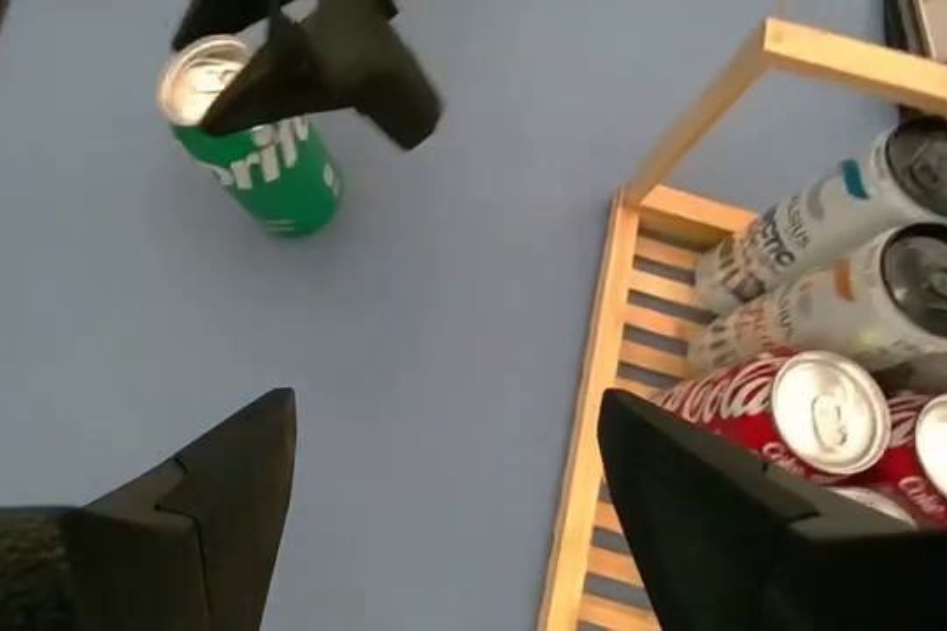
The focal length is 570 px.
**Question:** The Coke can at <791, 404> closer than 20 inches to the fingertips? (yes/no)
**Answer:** yes

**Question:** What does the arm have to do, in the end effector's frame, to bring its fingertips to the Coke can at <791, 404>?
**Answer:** 6.6 inches to the right; 2.7 inches down; 5.1 inches forward

